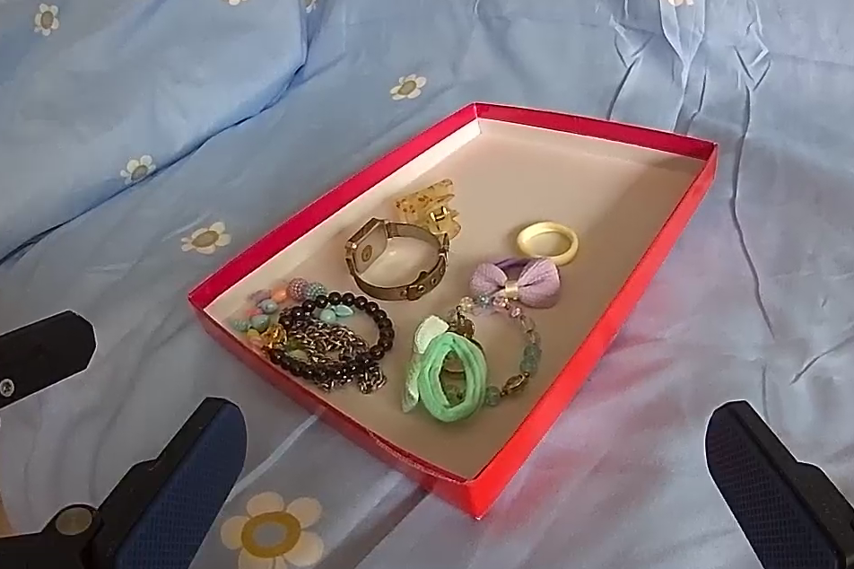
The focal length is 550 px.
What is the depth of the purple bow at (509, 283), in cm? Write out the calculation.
Real size ≈ 4.7 cm
Edge pixels: (470, 283), (560, 283)
Size in pixels = 560 − 470 = 90 px
Depth = focal length × real size / size in pixels = 550 × 4.7 / 90 = 28.7 cm
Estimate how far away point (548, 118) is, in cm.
42.0
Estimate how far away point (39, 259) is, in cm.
44.2
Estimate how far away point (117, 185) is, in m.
0.56
